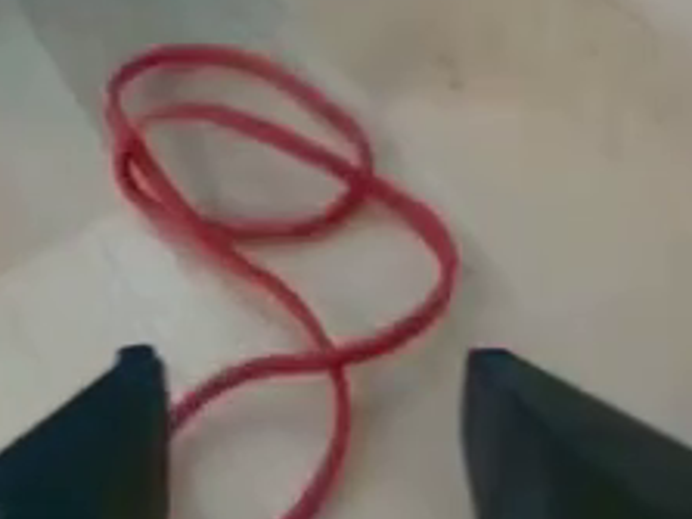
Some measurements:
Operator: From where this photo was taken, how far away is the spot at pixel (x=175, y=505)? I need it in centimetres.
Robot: Somewhere near 13.7 cm.
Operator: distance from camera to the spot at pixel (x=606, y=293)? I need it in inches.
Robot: I'd say 5.8 in.
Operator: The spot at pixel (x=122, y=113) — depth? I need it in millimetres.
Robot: It's 177 mm away.
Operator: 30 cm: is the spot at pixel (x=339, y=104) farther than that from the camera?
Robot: Nope
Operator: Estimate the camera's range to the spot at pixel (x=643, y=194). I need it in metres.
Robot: It's roughly 0.154 m from the lens.
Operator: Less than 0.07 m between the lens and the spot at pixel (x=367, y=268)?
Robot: Nope
